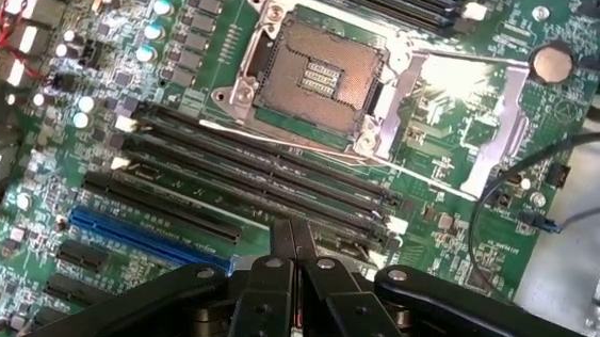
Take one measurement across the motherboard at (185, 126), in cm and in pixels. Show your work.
True span ~ 23.6 cm
Edges: (9, 99), (495, 174)
Apparent span = sqrt((495 - 9)**2 + (174 - 99)**2) = 492 px
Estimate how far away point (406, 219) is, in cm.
22.7
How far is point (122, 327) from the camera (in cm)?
8.2
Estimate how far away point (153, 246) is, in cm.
22.3
